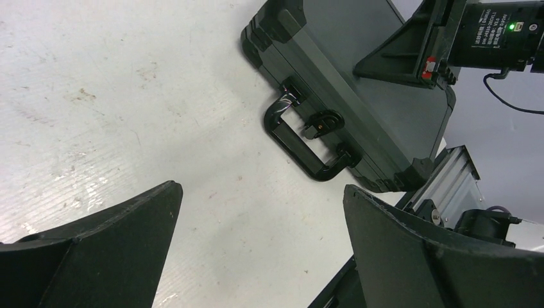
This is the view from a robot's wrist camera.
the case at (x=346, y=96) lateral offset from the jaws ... Right by 96mm
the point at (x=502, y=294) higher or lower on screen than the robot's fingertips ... Lower
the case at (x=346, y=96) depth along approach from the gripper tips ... 190mm
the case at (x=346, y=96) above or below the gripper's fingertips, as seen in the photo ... Above
